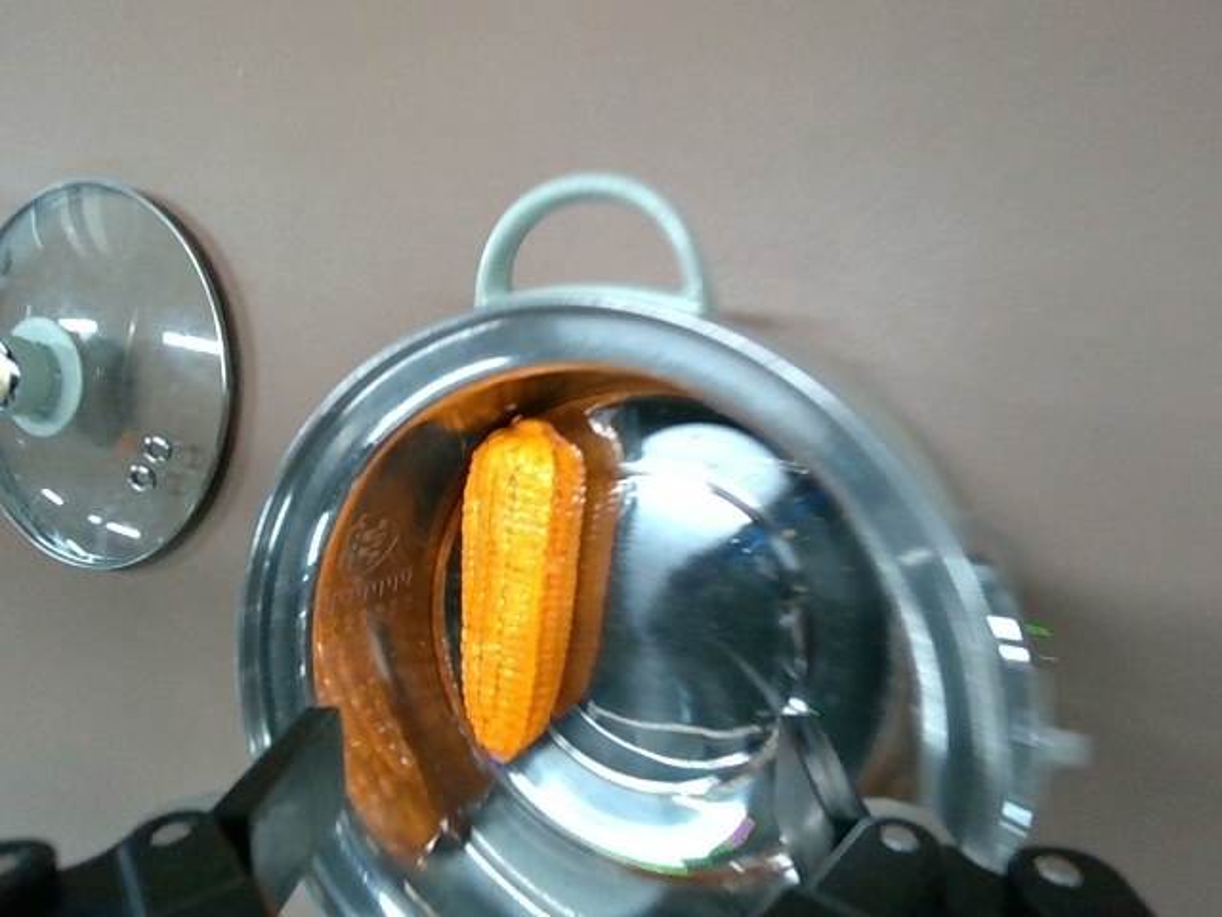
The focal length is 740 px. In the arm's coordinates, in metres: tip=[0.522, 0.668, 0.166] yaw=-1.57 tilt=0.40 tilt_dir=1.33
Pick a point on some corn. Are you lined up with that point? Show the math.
Corn: at (522, 585)
Where the gripper would land: (721, 599)
Offset right in the image ≈ -0.061 m
Offset up in the image ≈ 0.012 m
Image right, in the arm's axes = (cos(yaw), sin(yaw)) = (cos(-1.57), sin(-1.57)) = (0.001, -1.000)
Image up, in the arm's axes = (-sin(yaw), cos(yaw)) = (1.000, 0.001)
Move = offset right * image right + offset up * image up = -0.061 * (0.001, -1.000) + 0.012 * (1.000, 0.001) = (0.012, 0.061) m
New position = tip + move = (0.522, 0.668) + (0.012, 0.061) = (0.534, 0.729) m
Distance to move = sqrt(0.012^2 + 0.061^2) = 0.062 m
Lined up (within 0.02 m)? 0.062 >= 0.02, so no
